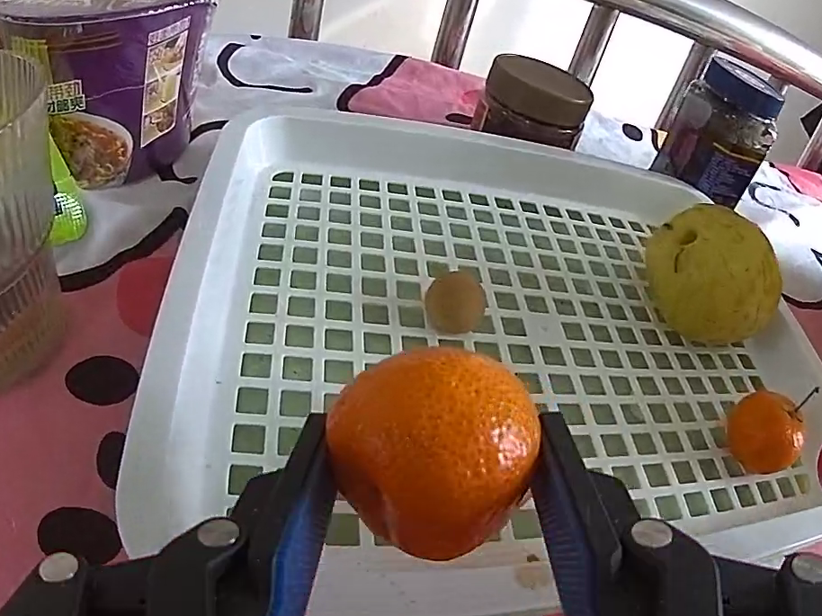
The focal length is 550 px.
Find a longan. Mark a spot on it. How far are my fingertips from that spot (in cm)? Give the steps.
Where the fingertips would meet: at (431, 430), depth: about 13.1 cm
Longan: at (454, 302), depth: about 22.0 cm
Ahead = object depth - fingertip depth = 22.0 - 13.1 = 8.9 cm
Right of the fingertips: about 0.9 cm
Down from the fingertips: about -2.8 cm
Total distance = sqrt(ahead^2 + right^2 + down^2) = sqrt(8.9^2 + 0.9^2 + (-2.8)^2) = 9.4 cm
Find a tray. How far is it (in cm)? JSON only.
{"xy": [171, 386], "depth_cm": 15.3}
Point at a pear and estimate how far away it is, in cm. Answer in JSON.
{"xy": [713, 273], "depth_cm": 23.2}
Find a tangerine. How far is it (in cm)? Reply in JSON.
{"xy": [764, 431], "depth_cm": 19.9}
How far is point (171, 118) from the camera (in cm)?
25.9
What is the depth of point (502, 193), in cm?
32.0
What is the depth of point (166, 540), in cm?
12.0
